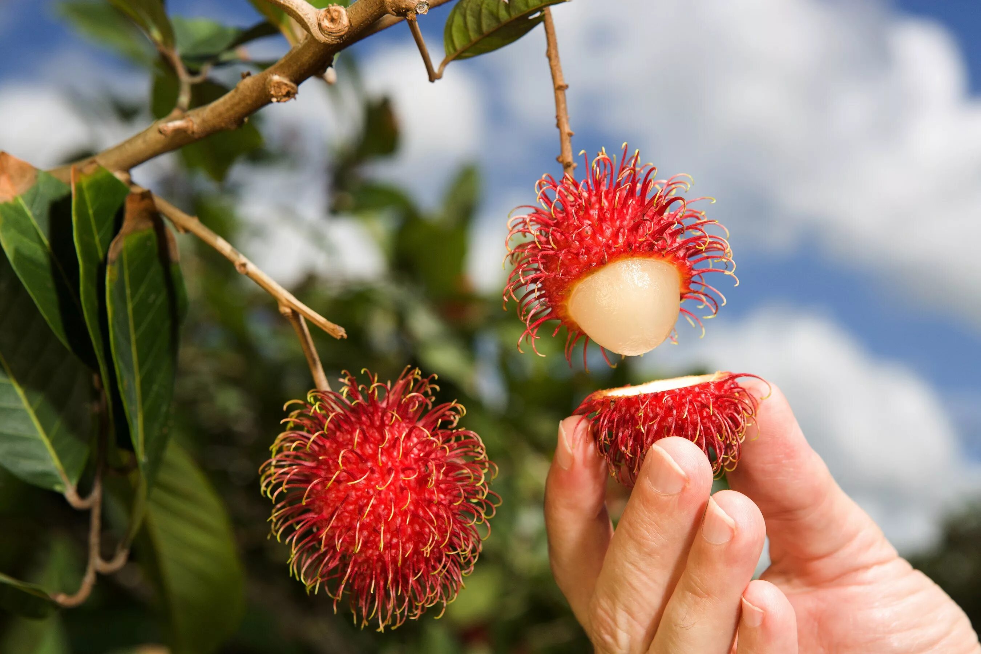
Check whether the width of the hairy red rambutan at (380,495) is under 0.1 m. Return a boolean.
true
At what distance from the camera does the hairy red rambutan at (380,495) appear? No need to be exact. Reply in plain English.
Somewhere near 0.24 m.
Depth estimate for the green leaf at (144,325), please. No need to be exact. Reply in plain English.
Around 0.25 m.
